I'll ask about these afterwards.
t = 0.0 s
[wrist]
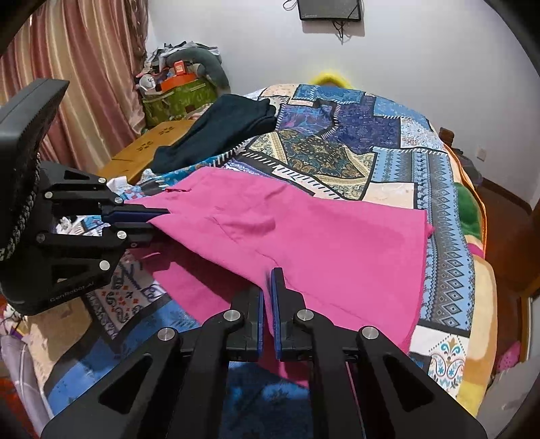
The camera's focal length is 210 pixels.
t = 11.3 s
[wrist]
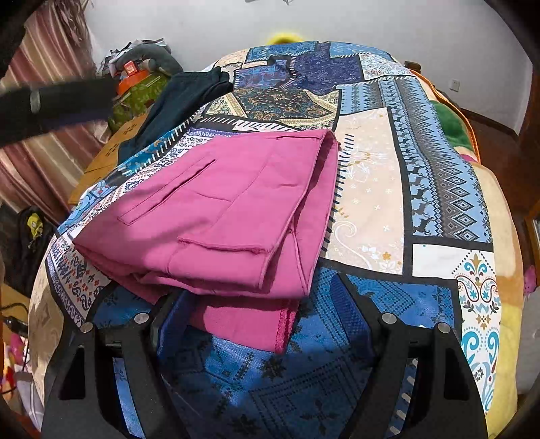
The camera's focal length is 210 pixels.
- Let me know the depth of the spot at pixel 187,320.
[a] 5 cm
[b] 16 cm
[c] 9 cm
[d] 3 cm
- [c] 9 cm
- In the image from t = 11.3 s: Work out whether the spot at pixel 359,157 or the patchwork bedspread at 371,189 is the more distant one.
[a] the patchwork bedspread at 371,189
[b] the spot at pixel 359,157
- [b] the spot at pixel 359,157
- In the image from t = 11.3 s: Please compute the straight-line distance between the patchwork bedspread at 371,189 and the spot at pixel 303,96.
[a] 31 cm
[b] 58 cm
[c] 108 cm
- [a] 31 cm
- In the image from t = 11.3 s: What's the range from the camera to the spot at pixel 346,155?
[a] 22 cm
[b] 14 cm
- [a] 22 cm
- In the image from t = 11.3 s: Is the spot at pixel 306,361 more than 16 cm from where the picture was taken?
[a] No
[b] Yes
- [a] No
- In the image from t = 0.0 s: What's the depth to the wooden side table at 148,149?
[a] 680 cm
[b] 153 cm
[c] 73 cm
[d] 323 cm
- [c] 73 cm
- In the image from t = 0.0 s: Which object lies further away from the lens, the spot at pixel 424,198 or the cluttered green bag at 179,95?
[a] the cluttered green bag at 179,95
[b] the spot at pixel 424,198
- [a] the cluttered green bag at 179,95
